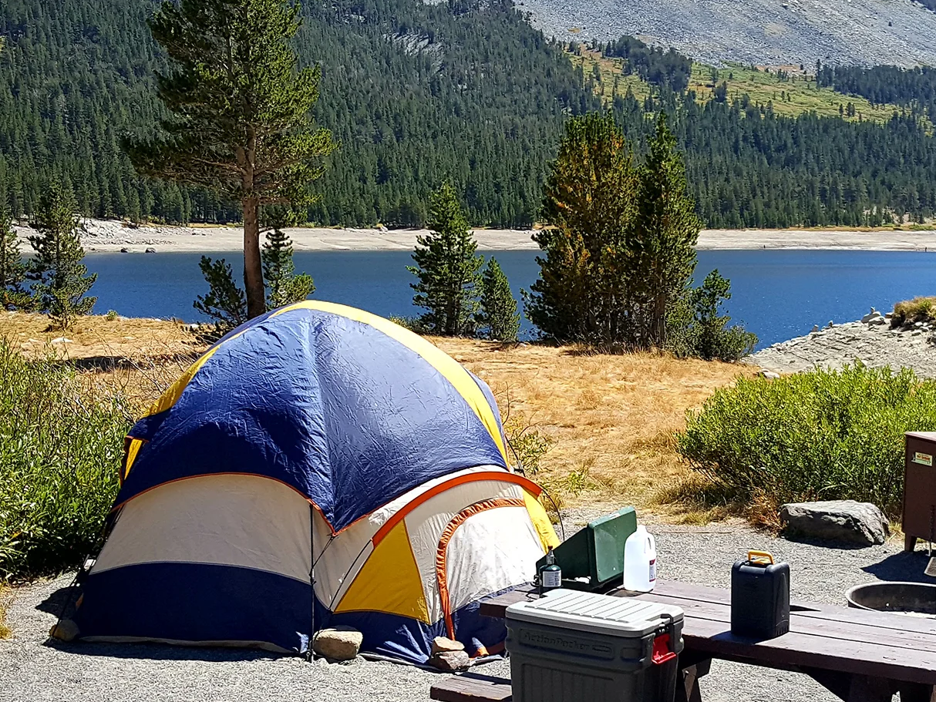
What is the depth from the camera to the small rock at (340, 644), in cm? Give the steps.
Opposite edges: (311, 642), (360, 645)
True span parallel to the image plane ≈ 34.8 cm
Span in pixels = √((360 − 311)² + (645 − 642)²) = 49 px
Focal length ≈ 1140 px
Distance = focal length × true span / span in pixels = 1140 × 34.8 / 49 = 809.6 cm
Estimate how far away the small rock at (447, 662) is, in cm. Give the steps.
Opposite edges: (428, 663), (471, 660)
True span parallel to the image plane ≈ 29.6 cm
Span in pixels = √((471 − 428)² + (663 − 660)²) = 43 px
Distance = focal length × true span / span in pixels = 1140 × 29.6 / 43 = 784.7 cm
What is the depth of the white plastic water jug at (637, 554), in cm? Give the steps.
Opposite edges: (640, 525), (639, 592)
True span parallel to the image plane ≈ 38.1 cm
Span in pixels = √((640 − 639)² + (592 − 525)²) = 67 px
Distance = focal length × true span / span in pixels = 1140 × 38.1 / 67 = 648.3 cm
